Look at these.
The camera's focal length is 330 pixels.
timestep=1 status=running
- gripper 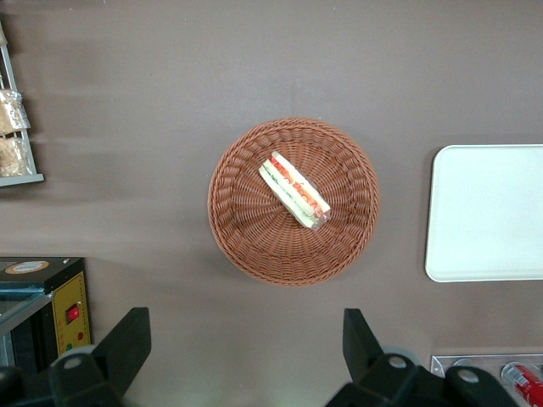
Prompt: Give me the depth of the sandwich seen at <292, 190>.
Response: The z-distance from the camera to the sandwich seen at <292, 190> is 517 mm.

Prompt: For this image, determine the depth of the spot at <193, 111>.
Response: The camera is separated from the spot at <193, 111> by 580 mm.

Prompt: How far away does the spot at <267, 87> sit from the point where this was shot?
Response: The range from the camera to the spot at <267, 87> is 576 mm.

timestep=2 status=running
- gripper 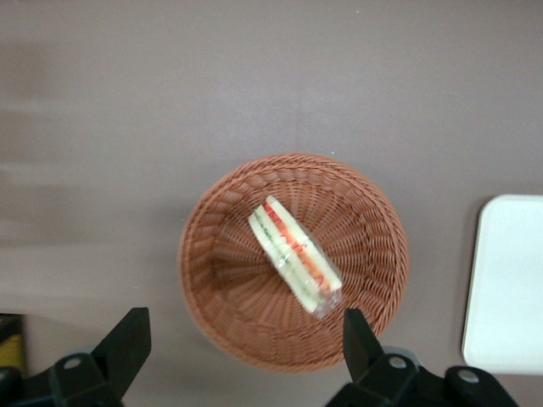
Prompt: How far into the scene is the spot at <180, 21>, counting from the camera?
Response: The spot at <180, 21> sits 425 mm from the camera.

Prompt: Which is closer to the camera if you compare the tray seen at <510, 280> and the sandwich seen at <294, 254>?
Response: In the comparison between the tray seen at <510, 280> and the sandwich seen at <294, 254>, the closer to the camera is the sandwich.

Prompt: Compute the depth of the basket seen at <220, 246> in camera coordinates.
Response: Judging by eye, the basket seen at <220, 246> is 460 mm from the camera.

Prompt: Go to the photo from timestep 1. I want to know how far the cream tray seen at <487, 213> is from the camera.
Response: Relative to the camera, the cream tray seen at <487, 213> sits at a depth of 627 mm.

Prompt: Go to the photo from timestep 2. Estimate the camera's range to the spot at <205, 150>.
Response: The spot at <205, 150> sits 451 mm from the camera.

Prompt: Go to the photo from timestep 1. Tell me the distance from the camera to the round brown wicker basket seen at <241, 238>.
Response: The camera sees the round brown wicker basket seen at <241, 238> at a depth of 608 mm.

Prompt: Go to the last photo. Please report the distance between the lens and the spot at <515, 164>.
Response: The scene depth at the spot at <515, 164> is 452 mm.

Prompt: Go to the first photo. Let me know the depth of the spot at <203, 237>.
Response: The scene depth at the spot at <203, 237> is 623 mm.

